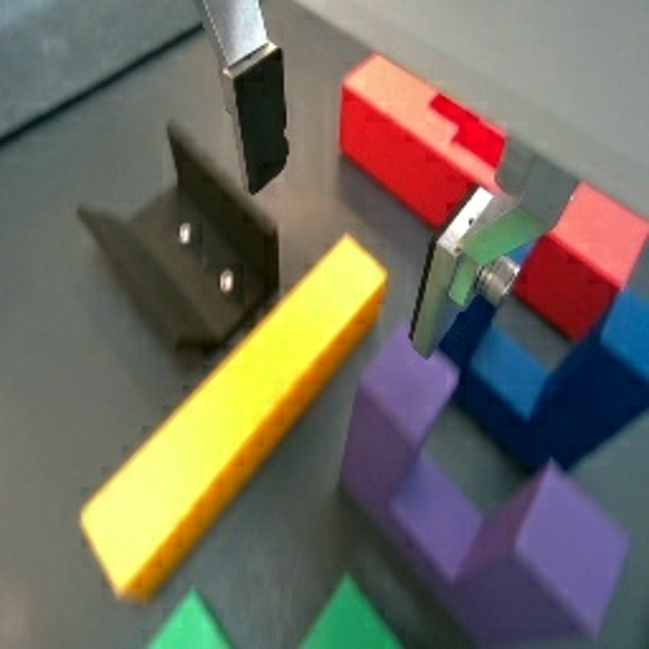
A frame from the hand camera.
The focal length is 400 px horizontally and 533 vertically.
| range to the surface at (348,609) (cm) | 18.6 |
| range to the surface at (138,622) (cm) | 20.7 |
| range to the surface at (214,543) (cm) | 22.4 |
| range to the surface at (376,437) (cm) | 17.3 |
